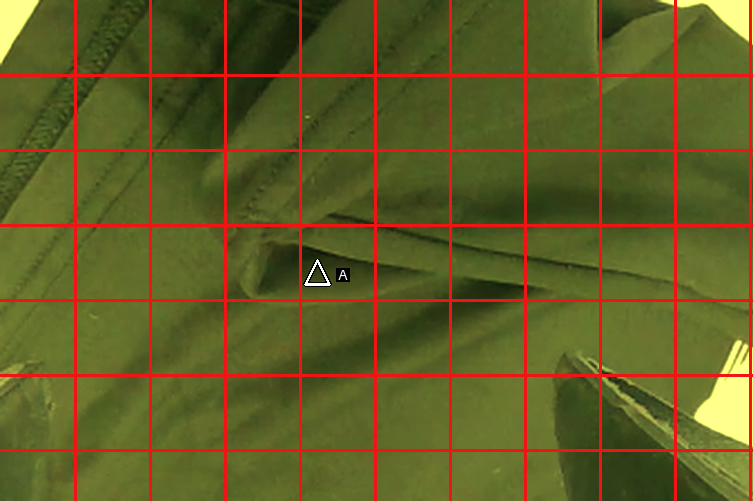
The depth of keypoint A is 21.9 cm.
